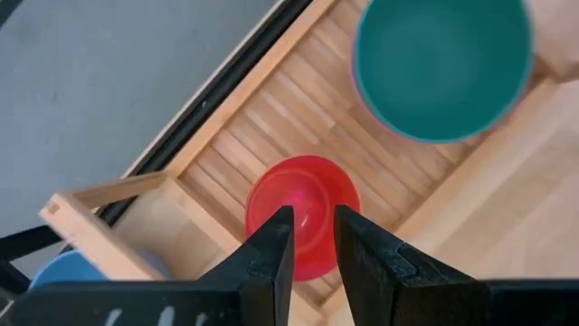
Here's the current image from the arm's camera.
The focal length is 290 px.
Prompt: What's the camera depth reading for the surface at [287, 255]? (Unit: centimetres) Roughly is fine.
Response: 7 cm.

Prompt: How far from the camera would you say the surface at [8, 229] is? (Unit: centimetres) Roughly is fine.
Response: The camera is 125 cm from the surface at [8, 229].

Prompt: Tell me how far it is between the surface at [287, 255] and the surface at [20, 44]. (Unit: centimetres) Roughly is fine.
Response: About 165 cm, straight-line.

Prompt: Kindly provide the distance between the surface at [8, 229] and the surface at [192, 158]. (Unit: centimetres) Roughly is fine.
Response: My estimate is 147 cm.

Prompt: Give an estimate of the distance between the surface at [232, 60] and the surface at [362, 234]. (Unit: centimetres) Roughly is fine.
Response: Around 28 cm, point to point.

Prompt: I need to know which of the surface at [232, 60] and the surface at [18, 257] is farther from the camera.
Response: That would be the surface at [18, 257].

